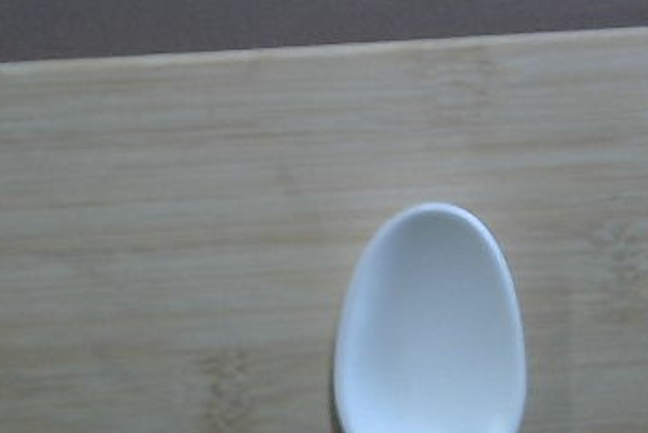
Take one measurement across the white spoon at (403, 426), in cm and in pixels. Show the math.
Real size ~ 3.1 cm
Endpoints: (339, 426), (520, 426)
Size in the image = 520 - 339 = 181 px
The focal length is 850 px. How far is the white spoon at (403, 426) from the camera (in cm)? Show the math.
Distance = focal length * real size / size in the image = 850 * 3.1 / 181 = 14.6 cm
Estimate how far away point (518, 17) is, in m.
0.17
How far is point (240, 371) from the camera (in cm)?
15.4
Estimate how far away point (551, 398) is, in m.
0.16
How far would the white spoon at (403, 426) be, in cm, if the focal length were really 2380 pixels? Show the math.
Distance = focal length * real size / size in the image = 2380 * 3.1 / 181 = 40.8 cm
